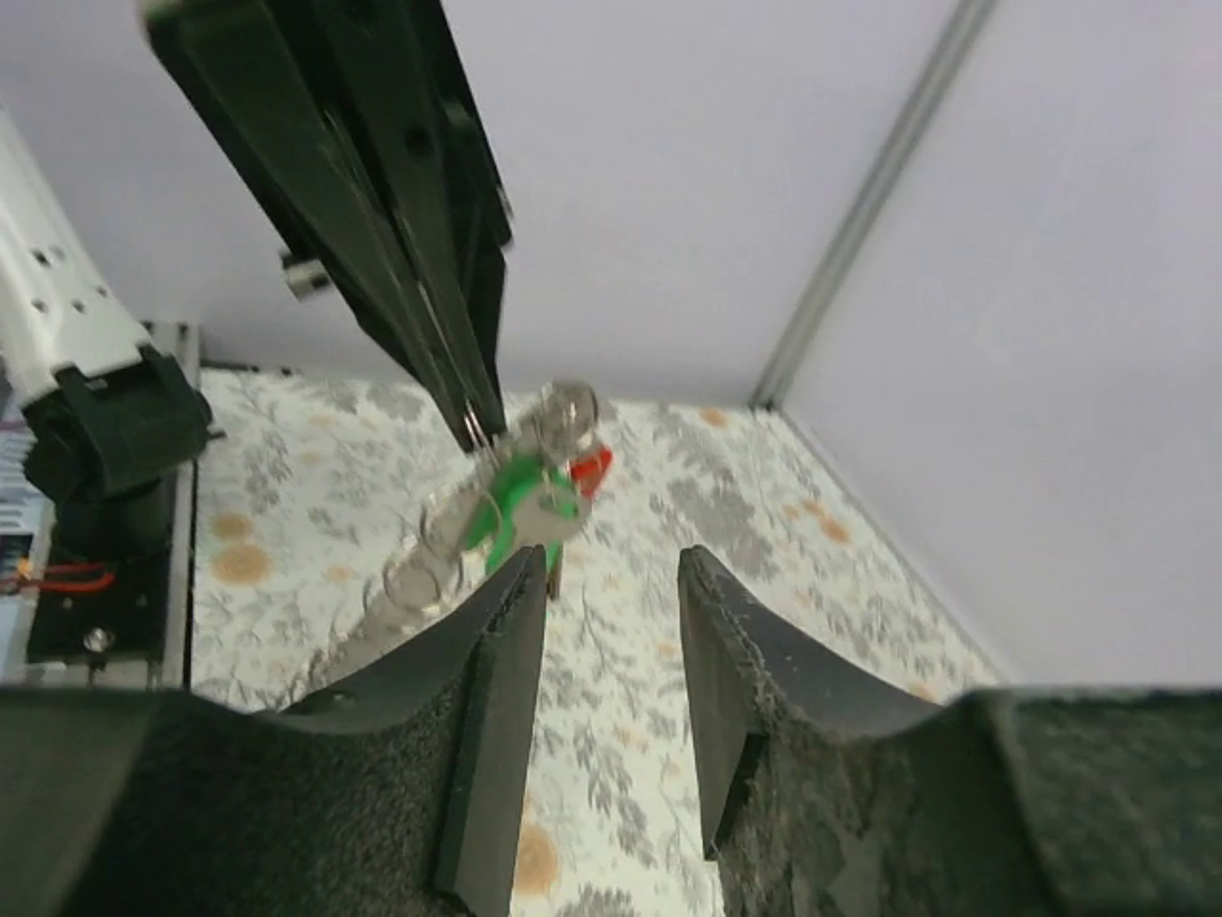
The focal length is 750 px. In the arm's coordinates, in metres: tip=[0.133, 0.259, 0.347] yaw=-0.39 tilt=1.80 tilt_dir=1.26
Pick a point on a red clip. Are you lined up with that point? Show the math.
Red clip: pixel (587, 472)
Where the gripper would land if lowered straight down: below the image
Error right in the image ≈ 0.002 m
Error up in the image ≈ 0.075 m
Image right, in the arm's axes = (cos(yaw), sin(yaw)) = (cos(-0.39), sin(-0.39)) = (0.925, -0.380)
Image up, in the arm's axes = (-sin(yaw), cos(yaw)) = (0.380, 0.925)
Move = error right · image right + error up · image up = 0.002 · (0.925, -0.380) + 0.075 · (0.380, 0.925) = (0.030, 0.069) m
New position = tip + move = (0.133, 0.259) + (0.030, 0.069) = (0.163, 0.328) m
Length of the move = √(0.030² + 0.069²) = 0.075 m
Lined up (within 0.02 m)? 0.075 ≥ 0.02, so no
